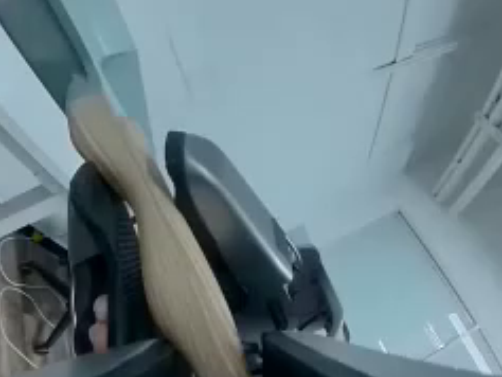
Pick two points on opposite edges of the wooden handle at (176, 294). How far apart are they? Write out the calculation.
True size ≈ 2.5 cm
Endpoints: (148, 306), (215, 278)
Size in pixels = sqrt((215 - 148)^2 + (306 - 278)^2) = 73 px
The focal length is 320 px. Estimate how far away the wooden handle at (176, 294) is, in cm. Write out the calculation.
Depth = focal length * true size / size in pixels = 320 * 2.5 / 73 = 11.0 cm
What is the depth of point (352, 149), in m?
1.937
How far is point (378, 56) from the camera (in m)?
1.419
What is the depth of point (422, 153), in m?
2.361
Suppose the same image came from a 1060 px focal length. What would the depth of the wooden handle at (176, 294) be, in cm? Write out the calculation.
Depth = focal length * true size / size in pixels = 1060 * 2.5 / 73 = 36.3 cm
